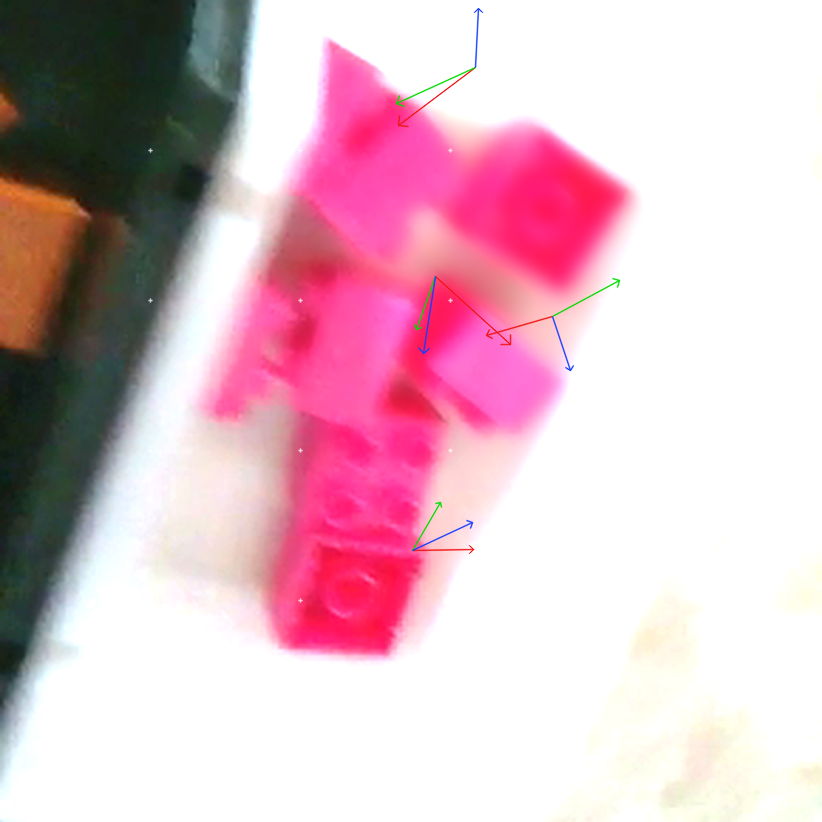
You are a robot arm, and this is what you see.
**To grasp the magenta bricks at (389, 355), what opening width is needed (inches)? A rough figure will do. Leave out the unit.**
1

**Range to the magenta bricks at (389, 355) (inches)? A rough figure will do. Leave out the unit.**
10

